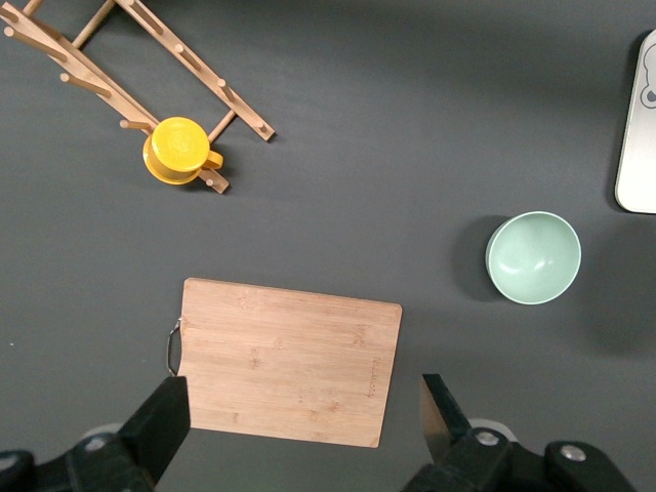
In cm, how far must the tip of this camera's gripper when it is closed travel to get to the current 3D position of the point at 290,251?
44.6

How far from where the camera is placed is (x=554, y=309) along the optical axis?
63.1 centimetres

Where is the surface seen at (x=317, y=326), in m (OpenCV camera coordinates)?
(-0.021, 0.116, 0.607)

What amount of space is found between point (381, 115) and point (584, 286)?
0.42 m

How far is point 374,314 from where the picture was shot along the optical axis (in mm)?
605

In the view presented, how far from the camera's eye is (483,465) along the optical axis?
9.3 cm

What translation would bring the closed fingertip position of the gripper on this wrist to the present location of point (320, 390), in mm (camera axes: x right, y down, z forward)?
(-7, 157, 457)

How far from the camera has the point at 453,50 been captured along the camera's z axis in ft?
1.87

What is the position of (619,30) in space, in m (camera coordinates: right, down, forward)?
(0.419, -0.320, 0.574)

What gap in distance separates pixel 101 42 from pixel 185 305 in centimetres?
39.0

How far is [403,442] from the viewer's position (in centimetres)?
65.3

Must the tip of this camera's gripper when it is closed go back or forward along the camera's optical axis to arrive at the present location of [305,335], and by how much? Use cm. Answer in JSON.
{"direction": "forward", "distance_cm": 44.4}

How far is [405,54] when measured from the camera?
1.865 ft

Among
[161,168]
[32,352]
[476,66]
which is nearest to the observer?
[161,168]

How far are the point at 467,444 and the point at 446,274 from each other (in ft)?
1.75

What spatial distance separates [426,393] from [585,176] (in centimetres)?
60.7

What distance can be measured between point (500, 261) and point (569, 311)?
149 mm

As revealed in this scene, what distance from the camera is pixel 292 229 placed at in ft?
1.96

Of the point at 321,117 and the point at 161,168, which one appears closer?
the point at 161,168

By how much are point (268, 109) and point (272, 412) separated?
1.521ft

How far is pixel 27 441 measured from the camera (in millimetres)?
631

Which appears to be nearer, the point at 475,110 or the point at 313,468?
the point at 475,110

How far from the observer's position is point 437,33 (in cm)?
56.6

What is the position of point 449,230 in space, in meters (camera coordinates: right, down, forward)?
(0.181, -0.031, 0.607)

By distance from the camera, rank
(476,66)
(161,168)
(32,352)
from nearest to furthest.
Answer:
1. (161,168)
2. (476,66)
3. (32,352)

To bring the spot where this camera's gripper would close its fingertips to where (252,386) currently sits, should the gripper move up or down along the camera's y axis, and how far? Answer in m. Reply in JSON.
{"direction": "down", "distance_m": 0.151}

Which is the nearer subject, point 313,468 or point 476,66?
point 476,66
